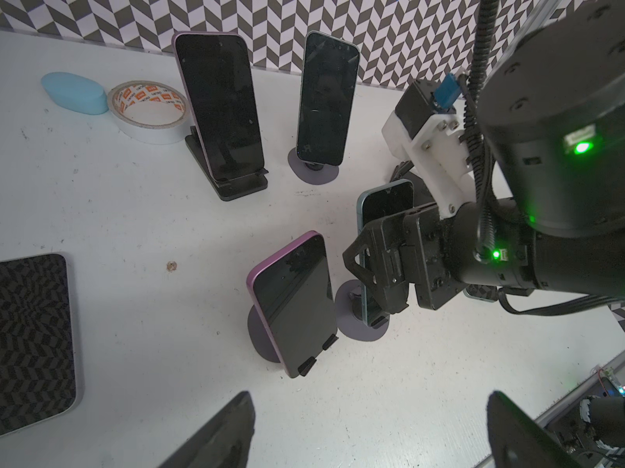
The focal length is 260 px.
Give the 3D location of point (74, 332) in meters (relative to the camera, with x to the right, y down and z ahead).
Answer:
(-0.224, 0.091, 0.299)

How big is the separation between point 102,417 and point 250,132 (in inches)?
12.50

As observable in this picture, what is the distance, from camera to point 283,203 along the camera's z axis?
0.424 meters

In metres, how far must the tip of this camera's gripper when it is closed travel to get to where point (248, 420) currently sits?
0.039

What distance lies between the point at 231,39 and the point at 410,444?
1.530 feet

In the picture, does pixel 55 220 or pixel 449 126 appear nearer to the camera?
pixel 449 126

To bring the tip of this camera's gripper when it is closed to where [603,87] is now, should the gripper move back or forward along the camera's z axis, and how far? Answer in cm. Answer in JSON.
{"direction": "back", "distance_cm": 2.4}

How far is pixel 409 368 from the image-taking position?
32.6 centimetres

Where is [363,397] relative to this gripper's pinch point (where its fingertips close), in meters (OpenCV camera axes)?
(0.045, 0.129, 0.213)

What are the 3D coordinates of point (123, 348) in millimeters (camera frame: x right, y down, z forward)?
(-183, 109, 297)

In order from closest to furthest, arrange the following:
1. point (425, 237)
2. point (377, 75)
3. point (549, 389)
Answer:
1. point (425, 237)
2. point (549, 389)
3. point (377, 75)

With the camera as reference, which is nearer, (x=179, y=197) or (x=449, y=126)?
(x=449, y=126)

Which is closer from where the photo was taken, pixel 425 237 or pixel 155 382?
pixel 425 237

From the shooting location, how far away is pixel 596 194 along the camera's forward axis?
0.256ft

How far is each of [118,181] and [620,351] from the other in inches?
34.82

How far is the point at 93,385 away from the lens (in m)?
0.279

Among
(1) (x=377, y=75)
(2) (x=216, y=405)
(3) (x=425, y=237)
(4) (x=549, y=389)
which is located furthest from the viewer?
(1) (x=377, y=75)

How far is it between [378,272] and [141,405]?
10.19 inches

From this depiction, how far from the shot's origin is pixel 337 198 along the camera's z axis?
1.477 ft

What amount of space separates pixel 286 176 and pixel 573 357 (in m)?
0.581

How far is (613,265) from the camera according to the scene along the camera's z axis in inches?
3.68

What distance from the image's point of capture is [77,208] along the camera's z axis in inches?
14.35

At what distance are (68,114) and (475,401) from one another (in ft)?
2.141

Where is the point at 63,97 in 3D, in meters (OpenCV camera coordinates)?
(-0.305, -0.158, 0.419)

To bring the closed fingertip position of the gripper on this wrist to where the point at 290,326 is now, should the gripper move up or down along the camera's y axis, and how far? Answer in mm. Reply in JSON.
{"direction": "down", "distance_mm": 23}

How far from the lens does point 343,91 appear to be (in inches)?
14.79

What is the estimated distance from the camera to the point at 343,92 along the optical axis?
37.6cm
